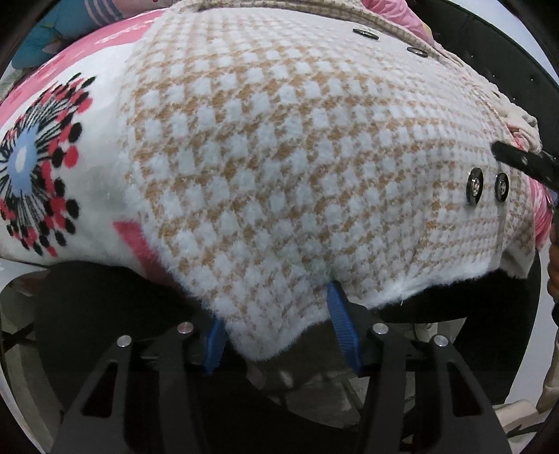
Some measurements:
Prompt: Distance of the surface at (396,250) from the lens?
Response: I'd say 114 millimeters.

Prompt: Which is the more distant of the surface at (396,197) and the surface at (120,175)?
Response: The surface at (396,197), I'd say.

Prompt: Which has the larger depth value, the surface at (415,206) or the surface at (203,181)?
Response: It's the surface at (415,206).

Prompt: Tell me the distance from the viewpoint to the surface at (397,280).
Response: It's 122 millimeters away.

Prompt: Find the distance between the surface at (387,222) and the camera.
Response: I'd estimate 105 millimeters.

